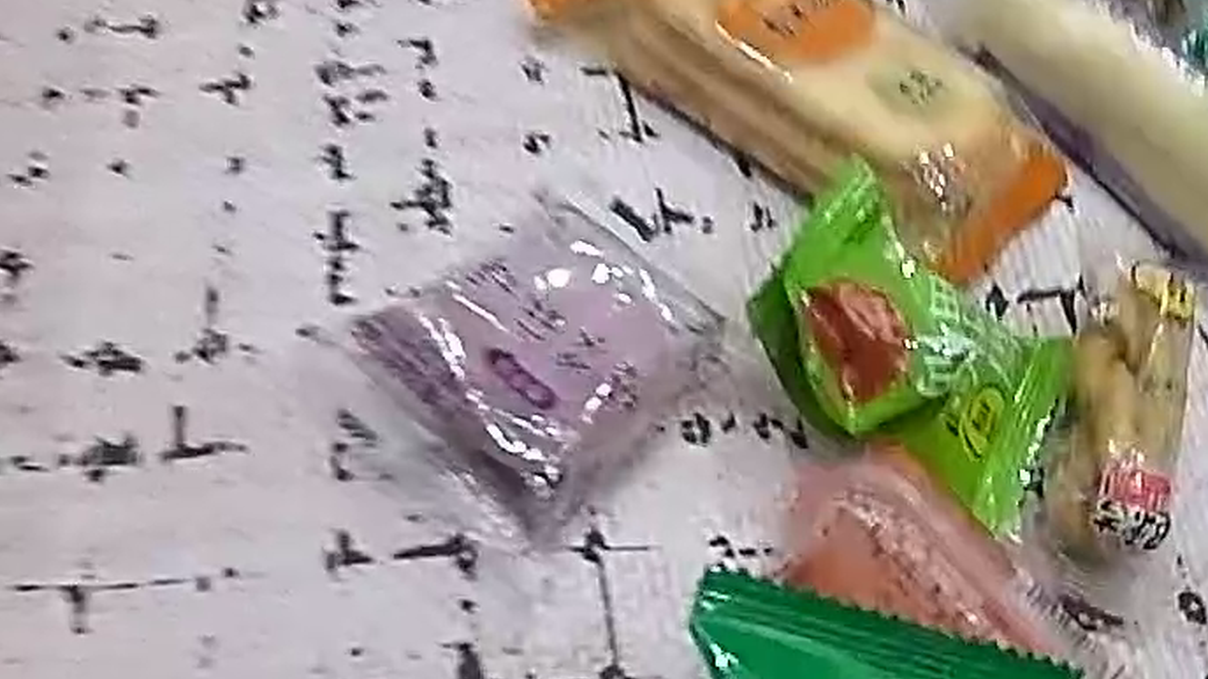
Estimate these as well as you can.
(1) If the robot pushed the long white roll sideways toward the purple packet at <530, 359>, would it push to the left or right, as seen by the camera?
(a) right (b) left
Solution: b
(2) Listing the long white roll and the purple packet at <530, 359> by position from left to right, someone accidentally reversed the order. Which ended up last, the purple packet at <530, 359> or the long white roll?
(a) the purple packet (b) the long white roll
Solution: a
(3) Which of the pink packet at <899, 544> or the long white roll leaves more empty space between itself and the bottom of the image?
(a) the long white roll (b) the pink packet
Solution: a
